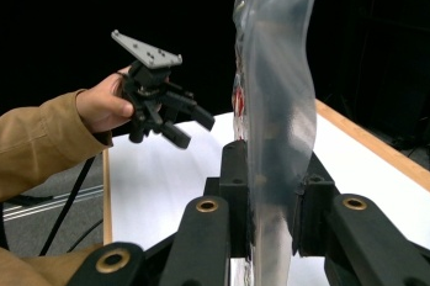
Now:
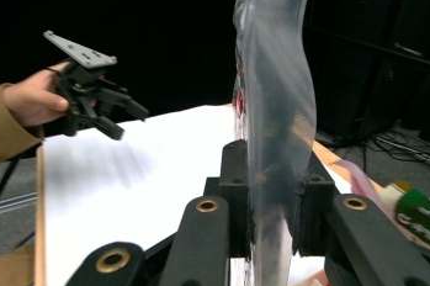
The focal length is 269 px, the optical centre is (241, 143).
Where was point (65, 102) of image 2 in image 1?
[131, 107]
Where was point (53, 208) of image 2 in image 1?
[119, 213]
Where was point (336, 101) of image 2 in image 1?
[399, 99]
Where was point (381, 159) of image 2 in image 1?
out of view
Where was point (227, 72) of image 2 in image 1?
hidden
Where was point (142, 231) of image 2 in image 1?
hidden
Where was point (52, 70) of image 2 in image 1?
[120, 74]
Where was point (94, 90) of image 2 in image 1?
[158, 93]
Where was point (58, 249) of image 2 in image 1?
hidden
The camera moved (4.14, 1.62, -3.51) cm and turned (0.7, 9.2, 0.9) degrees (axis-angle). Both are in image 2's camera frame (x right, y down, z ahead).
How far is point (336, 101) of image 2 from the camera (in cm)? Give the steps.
Match in image 1: (399, 99)
Lens distortion: small
With the camera's turn undone = (399, 99) rotated by (-0.7, -9.2, -0.9) degrees = (345, 104)
Shift in x = 345 - 336 = 9 px, too small to triangulate
Depth ≈ 173.0 cm
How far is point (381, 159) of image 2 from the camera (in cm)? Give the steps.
Match in image 1: out of view, so can't triangulate
Depth ≈ 176.5 cm
